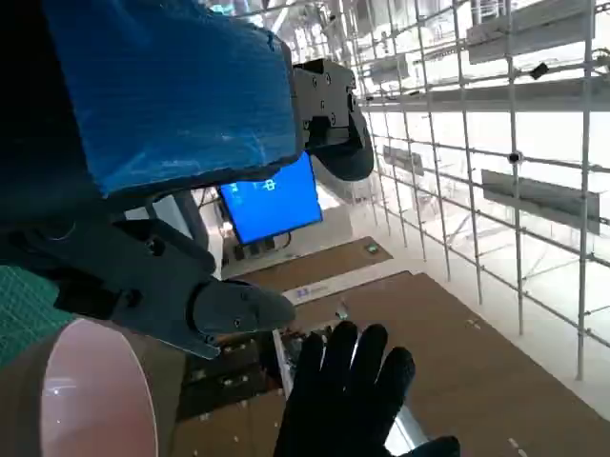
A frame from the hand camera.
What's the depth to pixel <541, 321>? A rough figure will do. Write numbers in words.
two hundred eighty-three centimetres
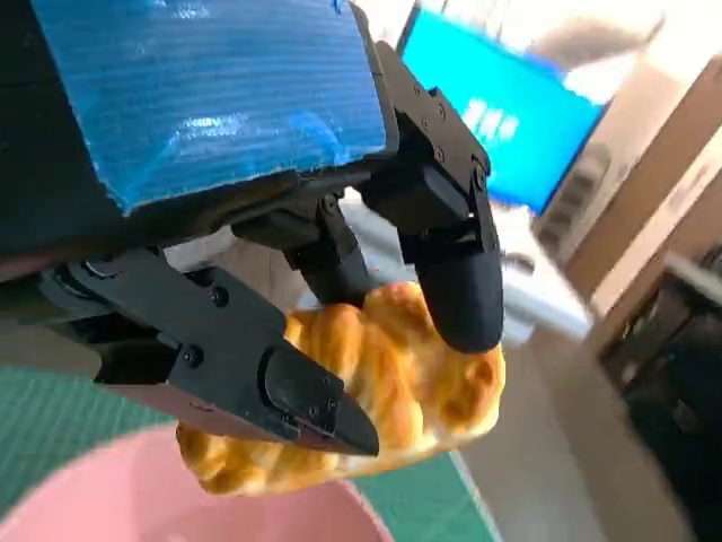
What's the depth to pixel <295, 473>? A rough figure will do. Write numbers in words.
fourteen centimetres
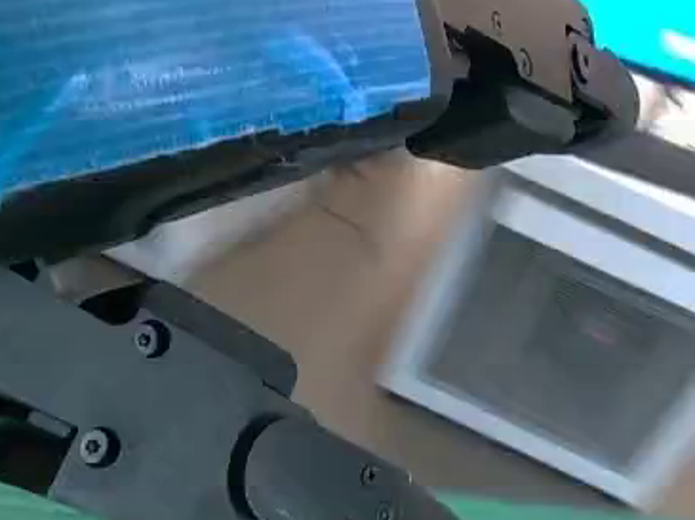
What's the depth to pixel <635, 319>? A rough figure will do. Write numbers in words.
one hundred twenty-two centimetres
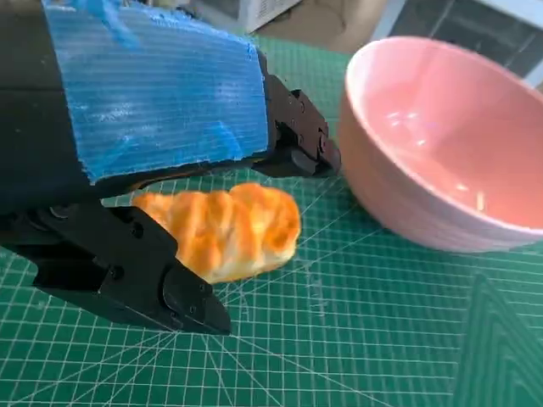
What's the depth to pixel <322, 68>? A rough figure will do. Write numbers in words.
forty-one centimetres
